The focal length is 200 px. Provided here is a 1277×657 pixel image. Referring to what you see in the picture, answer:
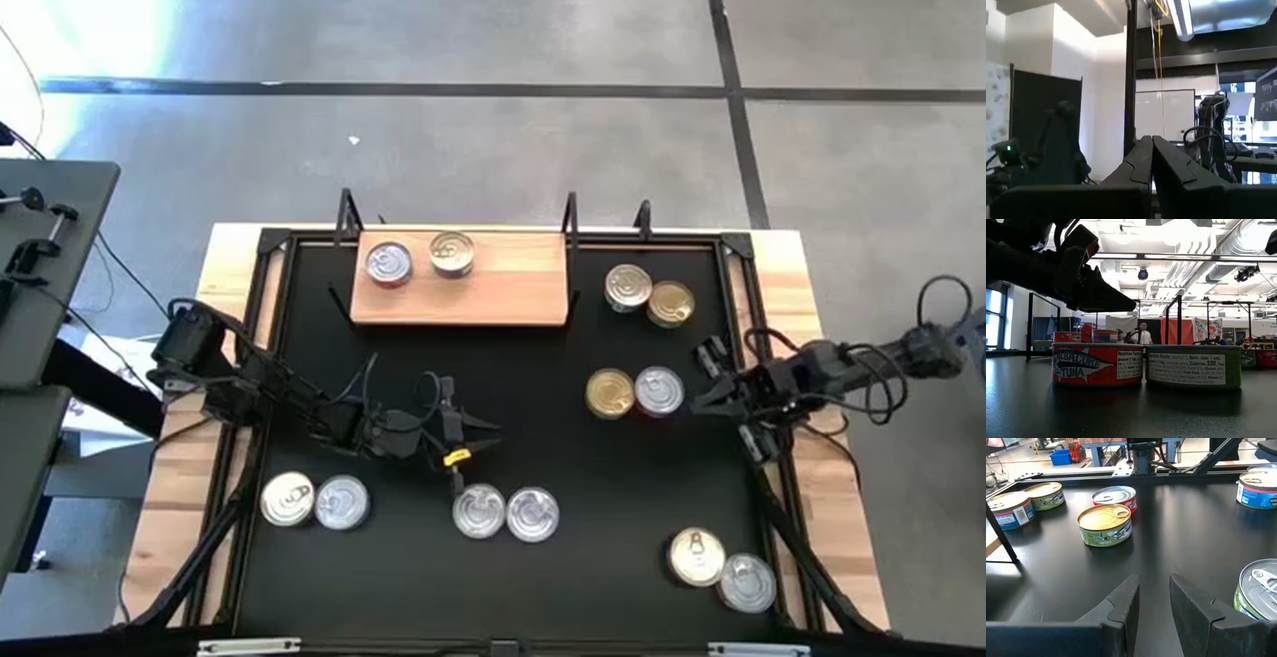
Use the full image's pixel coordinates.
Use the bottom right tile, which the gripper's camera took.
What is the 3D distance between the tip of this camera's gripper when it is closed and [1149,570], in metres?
0.141

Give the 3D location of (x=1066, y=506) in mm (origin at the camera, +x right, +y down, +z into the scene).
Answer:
(-142, -90, 436)

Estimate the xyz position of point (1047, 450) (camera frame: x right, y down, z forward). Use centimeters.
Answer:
(-206.3, -238.1, 490.2)

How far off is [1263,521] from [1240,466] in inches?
9.64

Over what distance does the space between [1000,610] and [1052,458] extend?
4.702m

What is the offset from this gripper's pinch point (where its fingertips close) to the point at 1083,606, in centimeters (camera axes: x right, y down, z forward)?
(-6.6, 4.4, 10.6)

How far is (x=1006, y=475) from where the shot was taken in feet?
12.128

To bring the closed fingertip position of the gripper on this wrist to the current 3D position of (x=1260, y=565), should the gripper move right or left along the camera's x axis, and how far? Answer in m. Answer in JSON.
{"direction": "right", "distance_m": 0.117}

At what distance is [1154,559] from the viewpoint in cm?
26.4

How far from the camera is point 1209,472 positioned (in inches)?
18.70

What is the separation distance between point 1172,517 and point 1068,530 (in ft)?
0.618

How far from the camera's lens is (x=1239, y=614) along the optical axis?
0.201ft

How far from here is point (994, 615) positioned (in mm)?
218

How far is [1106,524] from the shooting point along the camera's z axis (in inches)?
11.47

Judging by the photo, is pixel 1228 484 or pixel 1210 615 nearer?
pixel 1210 615

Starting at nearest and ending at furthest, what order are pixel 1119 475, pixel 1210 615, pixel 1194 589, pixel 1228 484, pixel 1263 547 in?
pixel 1210 615 < pixel 1194 589 < pixel 1263 547 < pixel 1228 484 < pixel 1119 475

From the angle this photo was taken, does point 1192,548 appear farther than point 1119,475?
No

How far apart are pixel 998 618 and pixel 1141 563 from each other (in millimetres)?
172

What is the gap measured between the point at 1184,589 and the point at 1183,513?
0.296 meters

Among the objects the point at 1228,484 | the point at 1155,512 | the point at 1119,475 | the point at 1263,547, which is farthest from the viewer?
the point at 1119,475

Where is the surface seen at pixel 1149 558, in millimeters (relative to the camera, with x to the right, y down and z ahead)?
(25, 15, 267)

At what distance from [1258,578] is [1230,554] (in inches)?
3.16

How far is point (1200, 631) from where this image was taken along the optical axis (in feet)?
0.216

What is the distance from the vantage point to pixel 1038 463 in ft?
13.943

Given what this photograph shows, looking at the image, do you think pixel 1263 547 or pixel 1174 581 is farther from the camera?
pixel 1263 547

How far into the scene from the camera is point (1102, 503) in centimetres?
35.4

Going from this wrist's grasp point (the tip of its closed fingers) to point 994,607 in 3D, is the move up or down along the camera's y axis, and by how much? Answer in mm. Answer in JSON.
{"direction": "down", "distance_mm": 48}
